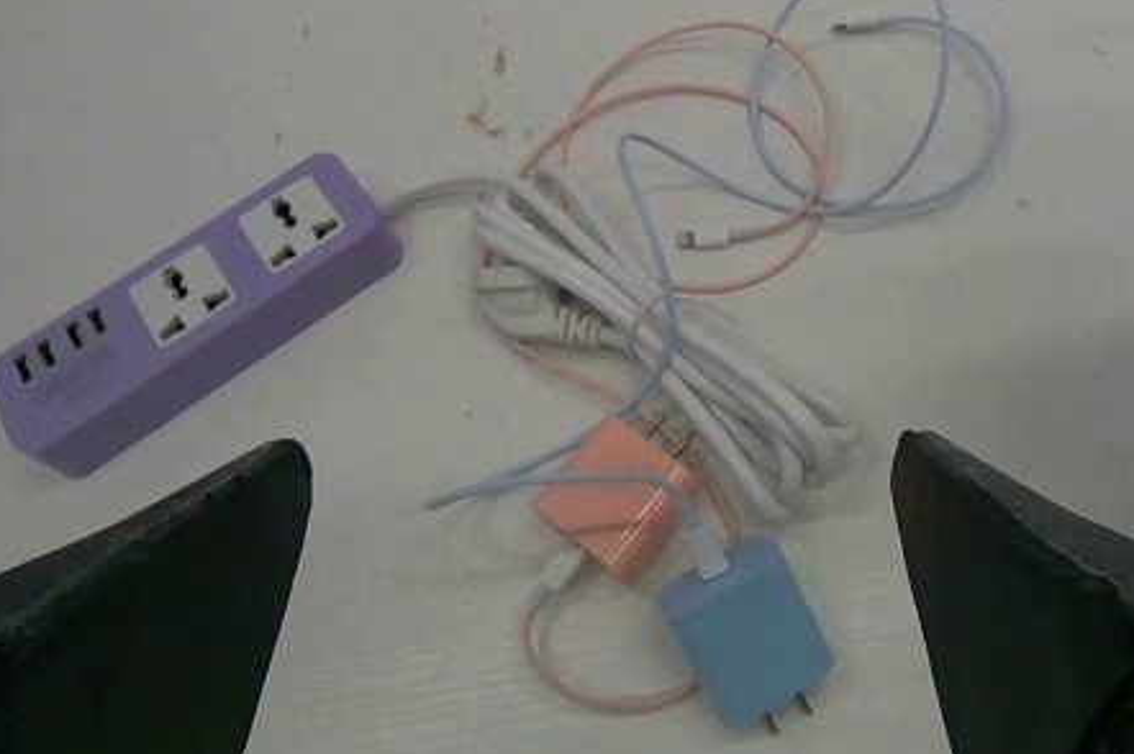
Which is it in the photo: is the orange charger at (622,521) up or down from the blue charger at (753,642)? Answer in JSON.
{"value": "up"}
which direction does the blue charger at (753,642) have to move sideways to be centered in the pic? Answer in JSON.
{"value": "left"}
is the blue charger at (753,642) narrow enough for a gripper opening of 0.083 m? Answer in JSON.
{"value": true}
